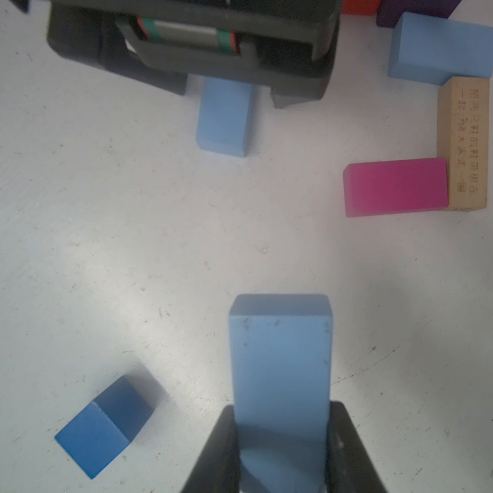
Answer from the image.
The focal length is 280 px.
(1) Any idea how far the wooden block at pixel <464, 95> is from the magenta block at pixel <390, 187>?
Solution: 6.9 cm.
(2) Estimate depth: the wooden block at pixel <464, 95>.
Solution: 16.3 cm.
(3) Please estimate the real-world length of the magenta block at pixel <390, 187>, taking its longest visible dimension.
Solution: 5.9 cm.
(4) How far is the magenta block at pixel <390, 187> from where the picture was taken?
Solution: 15.9 cm.
